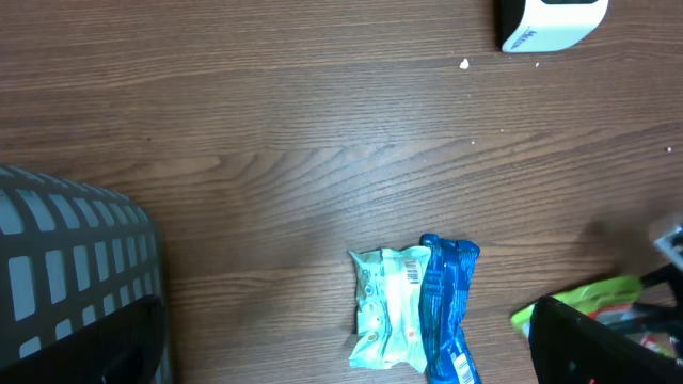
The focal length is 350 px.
### Which way is the teal packet seen at 390,270, left or right of the gripper jaws?
right

### What's the depth to the blue packet seen at 444,313, in millimeters? Just the number.
351

### sideways offset the blue packet seen at 444,313 vs gripper
[millimeters] Just the number. Positive means right.
+103

